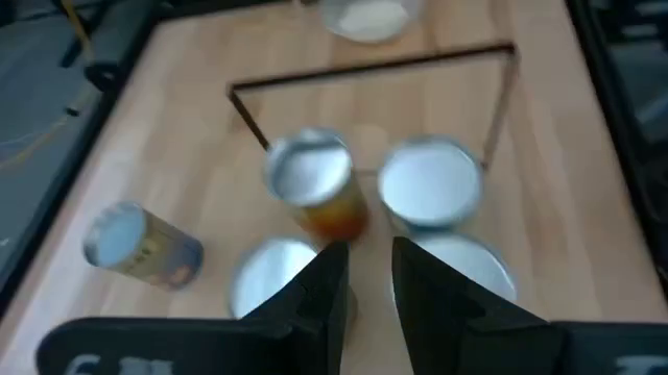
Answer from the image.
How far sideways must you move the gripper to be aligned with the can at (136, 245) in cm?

Left 19 centimeters.

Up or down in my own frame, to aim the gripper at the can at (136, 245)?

Down.

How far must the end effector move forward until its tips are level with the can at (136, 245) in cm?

About 17 centimeters.

